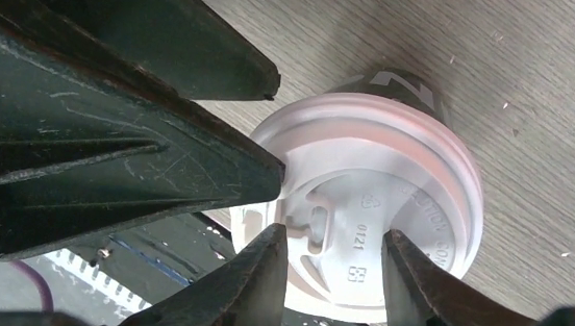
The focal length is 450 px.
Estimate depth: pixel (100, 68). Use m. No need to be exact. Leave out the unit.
0.10
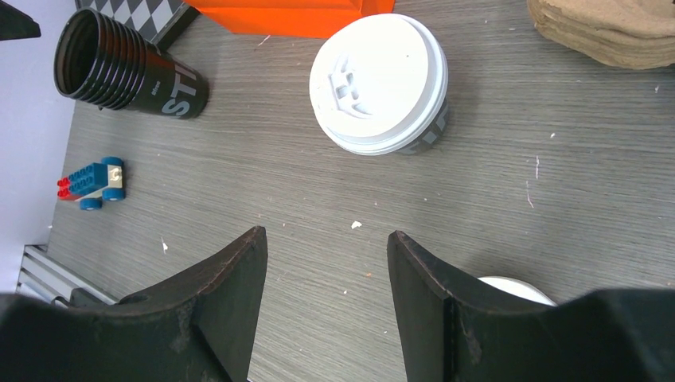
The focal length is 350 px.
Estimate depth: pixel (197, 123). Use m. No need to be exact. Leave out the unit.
0.44
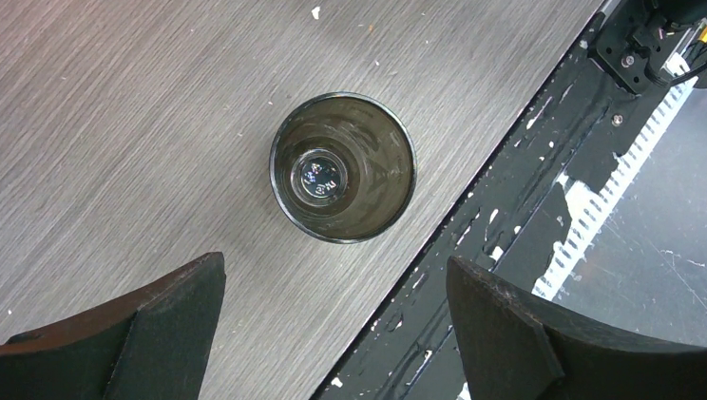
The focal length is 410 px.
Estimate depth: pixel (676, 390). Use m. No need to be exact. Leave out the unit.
0.05
